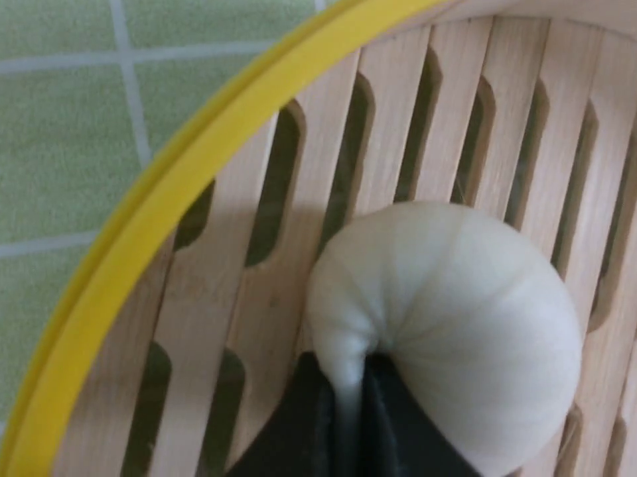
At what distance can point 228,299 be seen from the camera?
0.122m

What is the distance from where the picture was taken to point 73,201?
0.128 metres

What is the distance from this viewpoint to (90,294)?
8.1 cm

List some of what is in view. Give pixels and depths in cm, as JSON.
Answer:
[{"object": "bun", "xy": [452, 317], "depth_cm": 10.6}]

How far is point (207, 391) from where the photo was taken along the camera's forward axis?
122mm

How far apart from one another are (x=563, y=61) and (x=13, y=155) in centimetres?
12.7

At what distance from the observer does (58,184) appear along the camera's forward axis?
0.127 m

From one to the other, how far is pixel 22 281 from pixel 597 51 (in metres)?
0.144

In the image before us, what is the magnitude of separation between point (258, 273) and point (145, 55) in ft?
0.176

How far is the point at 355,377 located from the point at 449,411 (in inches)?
0.80

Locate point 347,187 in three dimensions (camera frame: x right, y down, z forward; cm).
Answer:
(0.6, -1.1, 13.1)

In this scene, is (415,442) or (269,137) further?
(269,137)

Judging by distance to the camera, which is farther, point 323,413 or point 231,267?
point 231,267

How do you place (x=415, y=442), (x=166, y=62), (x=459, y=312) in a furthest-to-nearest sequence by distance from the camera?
(x=166, y=62)
(x=459, y=312)
(x=415, y=442)

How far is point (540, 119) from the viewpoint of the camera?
14.9cm

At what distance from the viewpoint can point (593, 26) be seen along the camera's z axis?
0.150 metres

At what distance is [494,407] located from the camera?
10.8 centimetres

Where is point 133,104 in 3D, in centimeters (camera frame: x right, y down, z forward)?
(-4.0, -2.9, 13.0)
